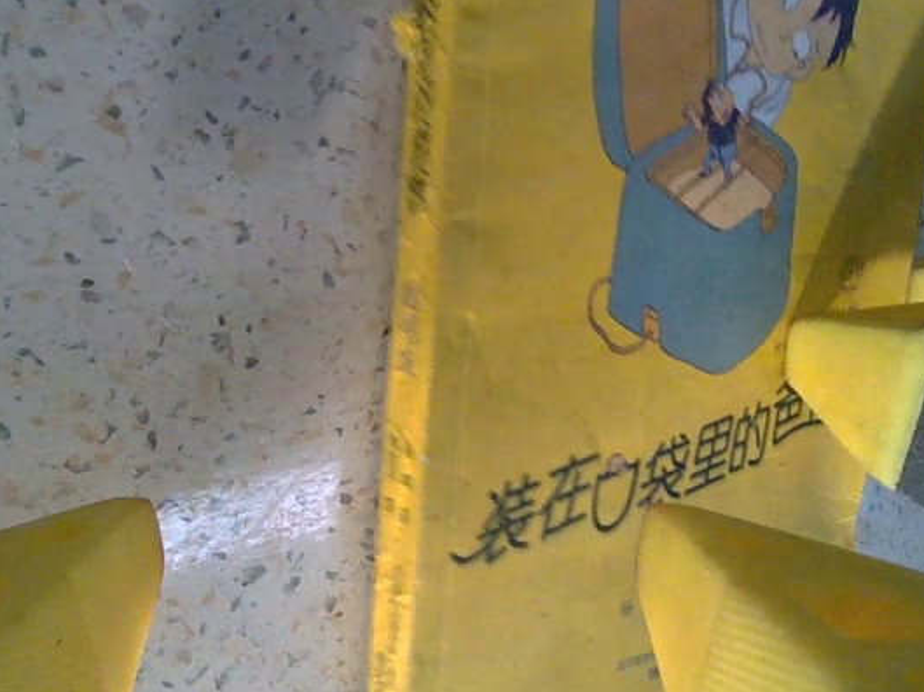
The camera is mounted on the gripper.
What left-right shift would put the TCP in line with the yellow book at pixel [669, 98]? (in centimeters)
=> right: 5.3 cm
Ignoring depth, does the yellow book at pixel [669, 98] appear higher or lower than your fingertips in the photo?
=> higher
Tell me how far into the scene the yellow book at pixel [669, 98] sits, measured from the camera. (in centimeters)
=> 13.4 cm
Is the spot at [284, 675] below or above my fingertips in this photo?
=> below
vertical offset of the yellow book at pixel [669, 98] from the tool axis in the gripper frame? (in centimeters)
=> up: 4.6 cm
